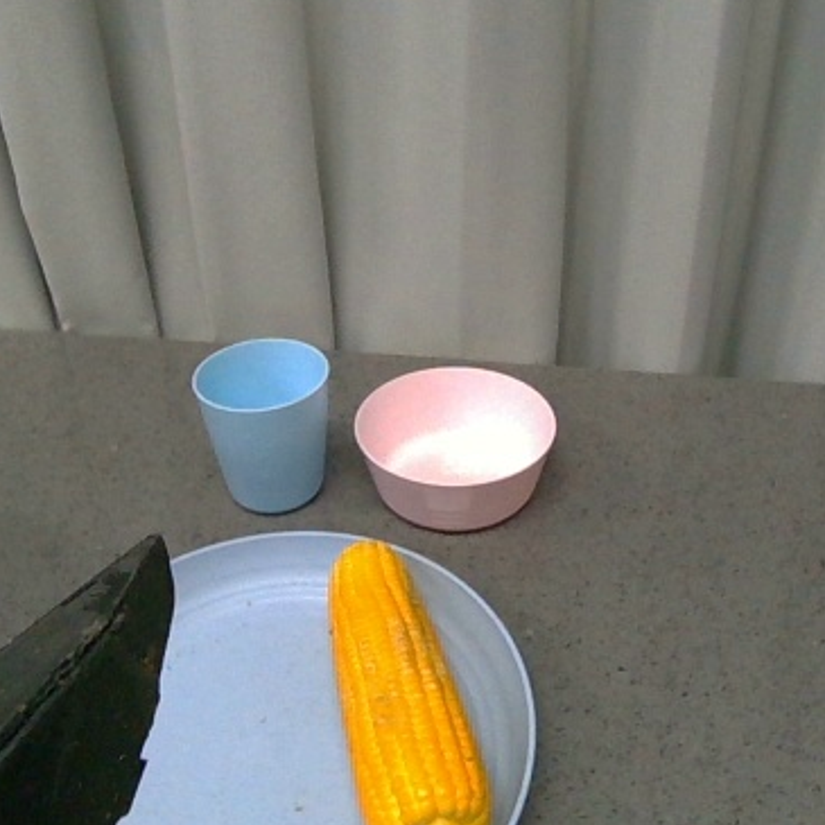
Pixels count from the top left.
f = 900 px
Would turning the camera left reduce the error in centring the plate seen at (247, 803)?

yes

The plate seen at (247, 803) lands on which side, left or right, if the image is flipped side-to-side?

right

